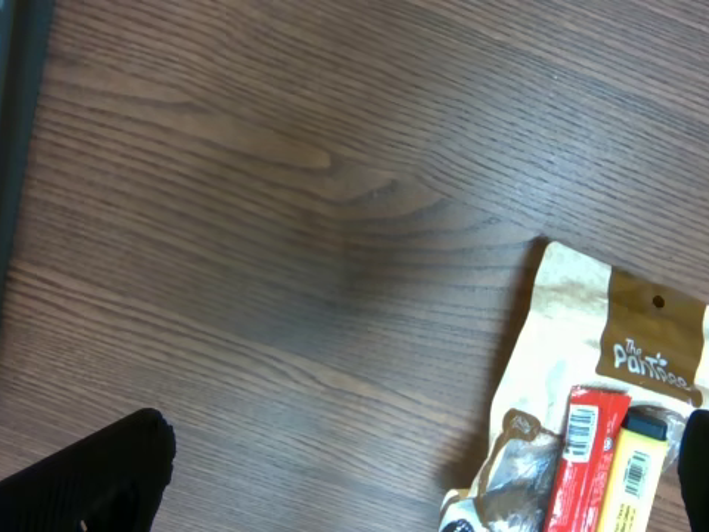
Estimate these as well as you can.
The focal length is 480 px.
(1) Where's the snack bag @ (x=619, y=334) relative to the claw, left or right?
Solution: right
(2) Given the gripper's current pointing direction, how far ahead of the fingertips is the snack bag @ (x=619, y=334), in cm?
Solution: 15
